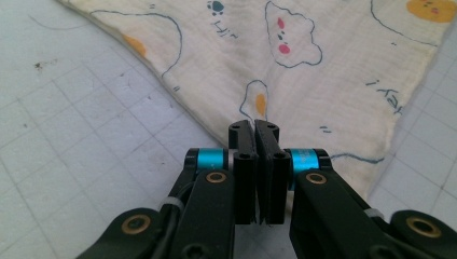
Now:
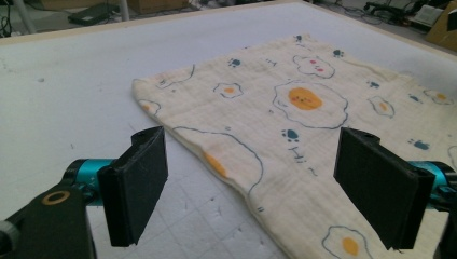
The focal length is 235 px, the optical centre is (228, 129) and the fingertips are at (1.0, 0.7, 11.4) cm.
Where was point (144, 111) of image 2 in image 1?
[58, 1]
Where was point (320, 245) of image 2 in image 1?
[238, 111]
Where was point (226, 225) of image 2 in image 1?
[135, 95]
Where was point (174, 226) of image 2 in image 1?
[78, 102]
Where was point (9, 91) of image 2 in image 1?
out of view
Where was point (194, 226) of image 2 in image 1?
[100, 99]
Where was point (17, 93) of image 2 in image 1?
out of view
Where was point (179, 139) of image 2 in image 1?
[98, 24]
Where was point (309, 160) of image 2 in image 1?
[233, 32]
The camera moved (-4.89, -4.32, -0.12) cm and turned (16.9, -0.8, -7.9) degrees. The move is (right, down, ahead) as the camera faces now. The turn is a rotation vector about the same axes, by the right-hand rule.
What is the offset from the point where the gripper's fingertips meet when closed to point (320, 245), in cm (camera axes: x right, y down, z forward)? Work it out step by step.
In image 1: (238, 111)
Lens distortion: small
With the camera's turn undone = (238, 111) rotated by (-16.9, 0.8, 7.9) degrees = (239, 183)
Parallax in x = 239 - 320 = -81 px
Pixels from centre = 239 - 228 = 11 px
Depth = (focal length * move right - pixels from centre * move ahead) / parallax = (235 * (-4.89) - 11 * (-0.12)) / (-81) = (-1149.15 - (-1.32)) / (-81) = -1147.83 / (-81) = 14.2 cm
Right of the camera = (x - centre x) * depth / focal length = (320 - 228) * 14.2 / 235 = 5.6 cm
Down from the camera = (y - centre y) * depth / focal length = (245 - 129) * 14.2 / 235 = 7.0 cm
From the fingertips = (right, down, depth) - fingertips = (5.6, 7.0, 14.2) - (1.0, 0.7, 11.4) = (4.6, 6.3, 2.8) cm
Would the fingertips close on that exact spot? no
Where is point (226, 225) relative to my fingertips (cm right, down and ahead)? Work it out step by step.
In image 1: (135, 95)
Lens distortion: small
With the camera's turn undone = (135, 95) rotated by (-16.9, 0.8, 7.9) degrees = (140, 152)
Parallax in x = 140 - 226 = -86 px
Pixels from centre = 140 - 228 = -88 px
Depth = (focal length * move right - pixels from centre * move ahead) / parallax = (235 * (-4.89) - (-88) * (-0.12)) / (-86) = (-1149.15 - 10.56) / (-86) = -1159.71 / (-86) = 13.5 cm
Right of the camera = (x - centre x) * depth / focal length = (226 - 228) * 13.5 / 235 = -0.1 cm
Down from the camera = (y - centre y) * depth / focal length = (225 - 129) * 13.5 / 235 = 5.5 cm
From the fingertips = (right, down, depth) - fingertips = (-0.1, 5.5, 13.5) - (1.0, 0.7, 11.4) = (-1.1, 4.8, 2.1) cm
Would the fingertips close on that exact spot? no
